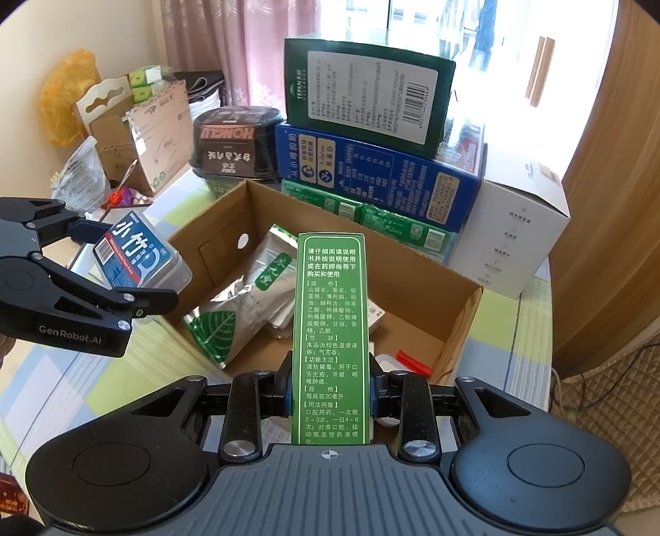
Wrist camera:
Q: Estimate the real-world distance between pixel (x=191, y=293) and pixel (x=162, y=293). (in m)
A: 0.244
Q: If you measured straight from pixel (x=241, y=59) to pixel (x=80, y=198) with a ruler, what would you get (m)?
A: 0.991
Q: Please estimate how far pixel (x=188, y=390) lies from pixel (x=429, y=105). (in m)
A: 0.327
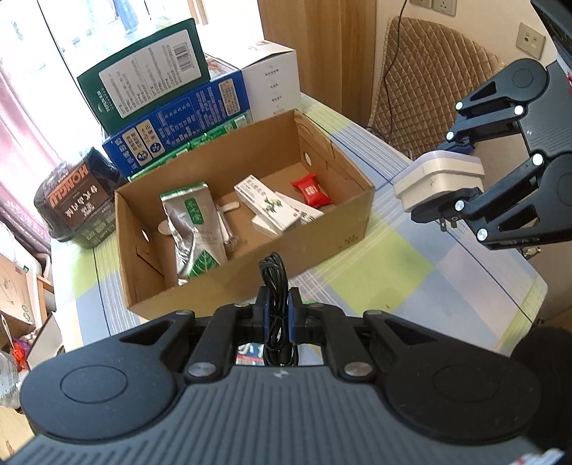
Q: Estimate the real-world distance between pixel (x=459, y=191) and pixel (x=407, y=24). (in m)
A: 0.830
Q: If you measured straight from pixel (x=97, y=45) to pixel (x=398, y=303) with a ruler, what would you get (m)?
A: 1.874
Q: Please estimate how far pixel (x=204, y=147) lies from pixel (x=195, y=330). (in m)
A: 0.363
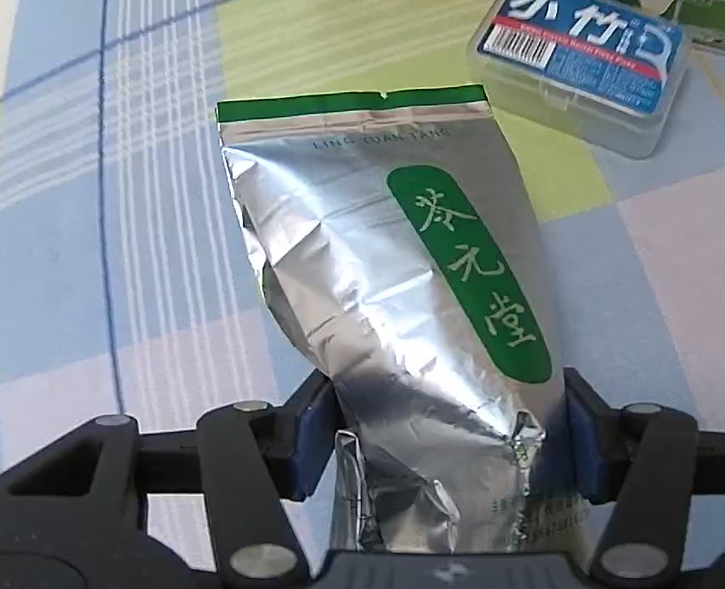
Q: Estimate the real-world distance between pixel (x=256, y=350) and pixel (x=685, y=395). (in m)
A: 0.162
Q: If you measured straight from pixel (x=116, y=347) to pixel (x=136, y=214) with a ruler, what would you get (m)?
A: 0.063
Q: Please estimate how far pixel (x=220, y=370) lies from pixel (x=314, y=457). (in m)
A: 0.147
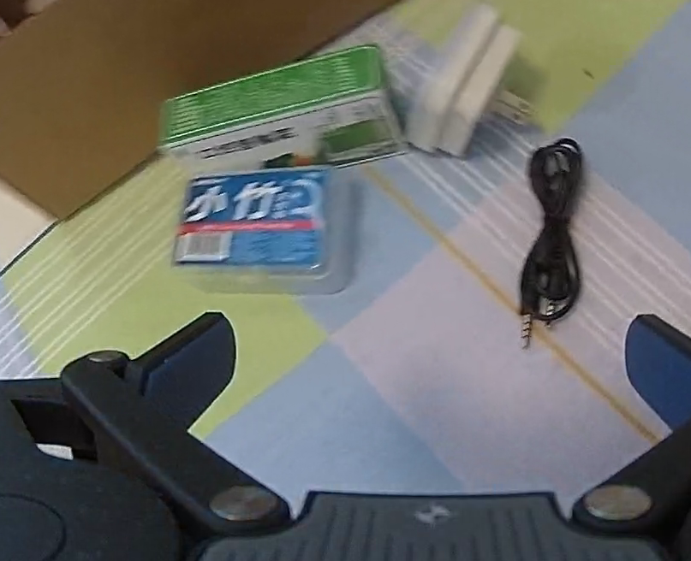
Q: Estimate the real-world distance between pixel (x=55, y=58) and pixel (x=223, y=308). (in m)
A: 0.152
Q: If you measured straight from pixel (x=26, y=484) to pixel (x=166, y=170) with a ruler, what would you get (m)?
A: 0.314
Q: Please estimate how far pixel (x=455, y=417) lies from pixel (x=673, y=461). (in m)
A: 0.225
